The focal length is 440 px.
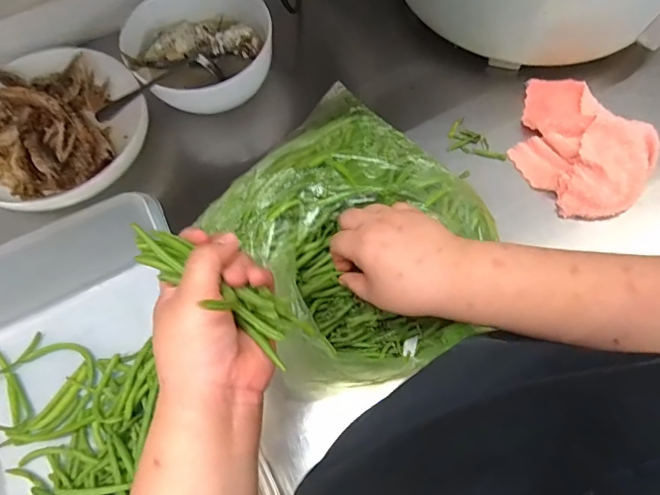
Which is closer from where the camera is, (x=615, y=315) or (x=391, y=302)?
(x=615, y=315)

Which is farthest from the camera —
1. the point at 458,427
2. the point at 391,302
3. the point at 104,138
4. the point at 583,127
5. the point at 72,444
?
the point at 104,138

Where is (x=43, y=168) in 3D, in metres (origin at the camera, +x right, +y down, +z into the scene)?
(-0.328, -0.090, 0.537)

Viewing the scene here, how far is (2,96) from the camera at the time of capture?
0.570 meters

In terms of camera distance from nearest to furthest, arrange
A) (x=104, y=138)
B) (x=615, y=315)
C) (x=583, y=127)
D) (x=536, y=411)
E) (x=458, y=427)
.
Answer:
1. (x=536, y=411)
2. (x=458, y=427)
3. (x=615, y=315)
4. (x=583, y=127)
5. (x=104, y=138)

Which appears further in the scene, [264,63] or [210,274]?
[264,63]

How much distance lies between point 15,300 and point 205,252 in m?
0.324

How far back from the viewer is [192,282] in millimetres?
280

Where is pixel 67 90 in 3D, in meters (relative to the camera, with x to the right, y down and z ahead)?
(-0.334, -0.200, 0.595)

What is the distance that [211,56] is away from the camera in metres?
0.593

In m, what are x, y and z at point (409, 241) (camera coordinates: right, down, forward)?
(0.062, -0.004, 0.334)

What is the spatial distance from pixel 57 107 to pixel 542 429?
0.626 m

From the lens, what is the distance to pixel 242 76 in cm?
59.4

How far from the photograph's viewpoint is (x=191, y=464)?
0.254 meters

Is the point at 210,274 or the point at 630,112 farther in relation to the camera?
the point at 630,112

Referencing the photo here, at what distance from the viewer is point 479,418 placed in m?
0.207

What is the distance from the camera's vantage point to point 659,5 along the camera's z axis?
1.607 ft

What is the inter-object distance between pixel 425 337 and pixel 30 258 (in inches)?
15.86

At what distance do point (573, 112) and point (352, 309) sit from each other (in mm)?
377

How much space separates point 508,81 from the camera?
23.66 inches

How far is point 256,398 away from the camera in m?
0.282

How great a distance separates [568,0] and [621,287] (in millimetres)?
366
